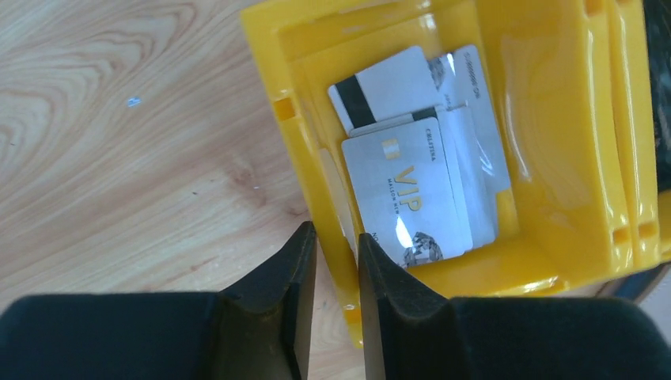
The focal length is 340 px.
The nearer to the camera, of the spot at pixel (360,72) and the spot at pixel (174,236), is the spot at pixel (360,72).
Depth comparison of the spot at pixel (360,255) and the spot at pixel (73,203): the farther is the spot at pixel (73,203).
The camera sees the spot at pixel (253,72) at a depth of 19 centimetres.
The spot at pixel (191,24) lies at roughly 18 centimetres from the camera.
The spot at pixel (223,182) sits 21 centimetres from the camera.
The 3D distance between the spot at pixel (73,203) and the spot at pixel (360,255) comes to 20 centimetres.
